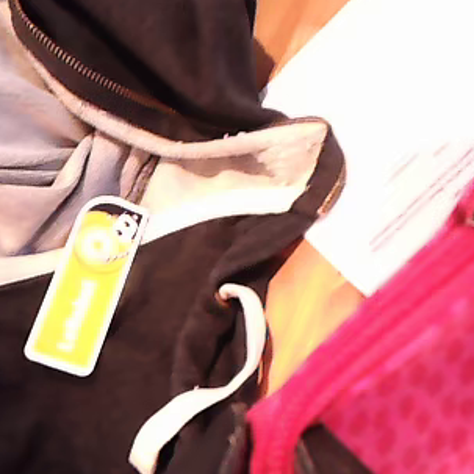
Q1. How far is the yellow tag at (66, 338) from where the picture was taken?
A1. 15 inches.

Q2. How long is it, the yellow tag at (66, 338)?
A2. 4 inches.

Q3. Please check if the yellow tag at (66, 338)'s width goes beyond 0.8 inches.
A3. Yes.

